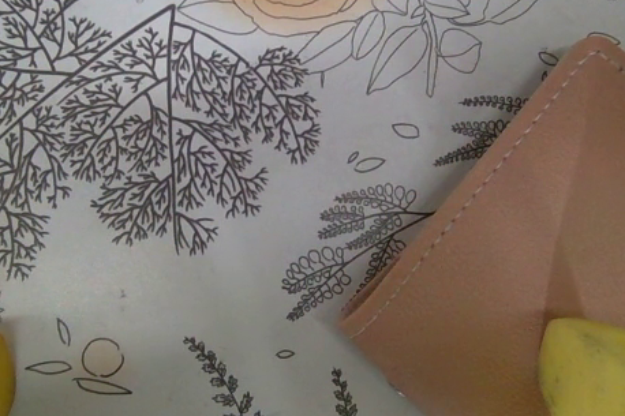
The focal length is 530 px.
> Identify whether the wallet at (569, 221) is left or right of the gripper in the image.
right
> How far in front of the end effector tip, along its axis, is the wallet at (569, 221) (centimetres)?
roughly 1.1 cm
